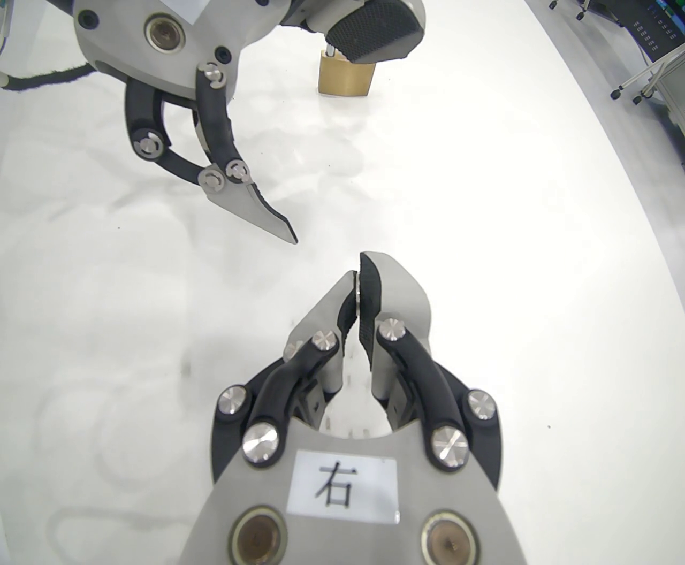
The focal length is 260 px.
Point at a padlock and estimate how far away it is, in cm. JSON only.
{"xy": [345, 78], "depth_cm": 20.8}
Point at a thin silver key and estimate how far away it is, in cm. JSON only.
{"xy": [356, 294], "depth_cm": 10.6}
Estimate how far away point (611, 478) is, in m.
0.172
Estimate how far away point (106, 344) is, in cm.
13.8
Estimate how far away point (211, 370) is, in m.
0.144
